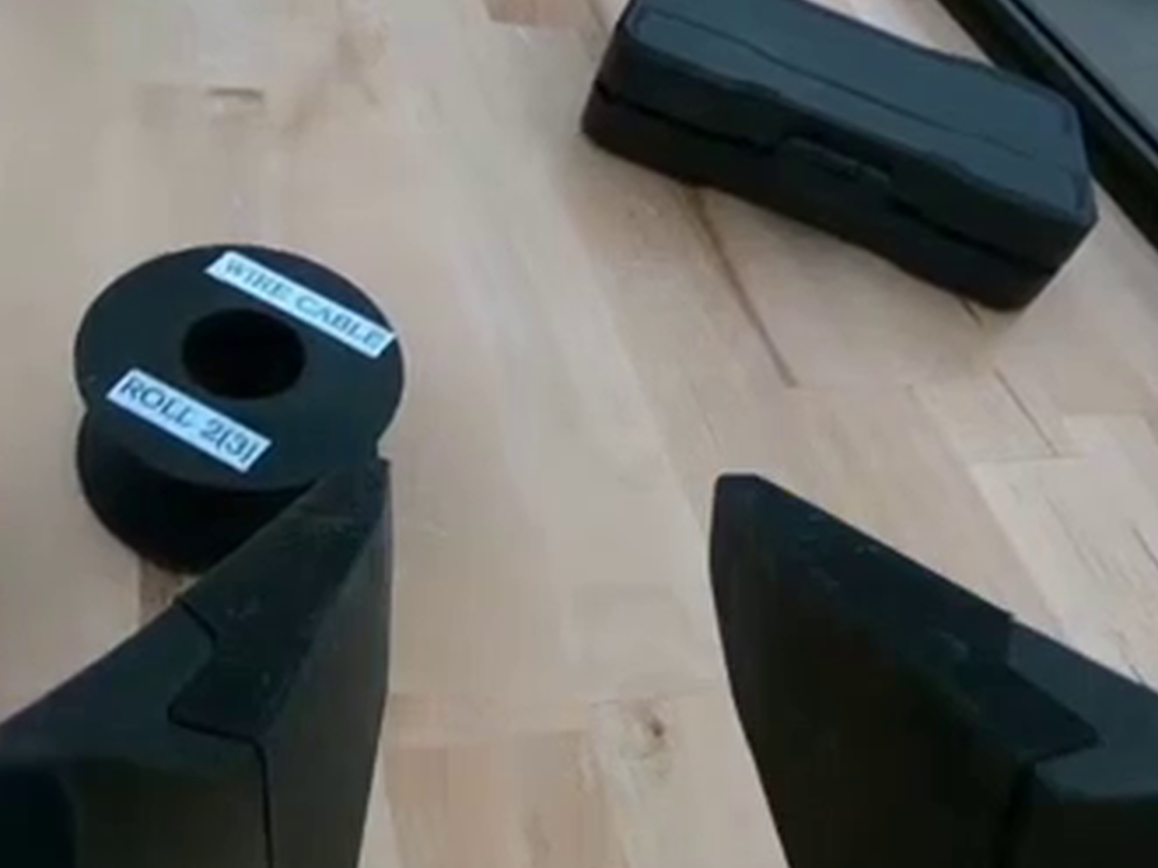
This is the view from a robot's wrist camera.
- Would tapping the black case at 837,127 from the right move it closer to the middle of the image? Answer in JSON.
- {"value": "yes"}
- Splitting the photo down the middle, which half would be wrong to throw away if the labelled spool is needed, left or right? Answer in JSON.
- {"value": "left"}
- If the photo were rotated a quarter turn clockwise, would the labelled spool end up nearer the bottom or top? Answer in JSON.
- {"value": "top"}
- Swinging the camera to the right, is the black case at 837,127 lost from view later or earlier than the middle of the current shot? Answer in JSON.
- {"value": "later"}
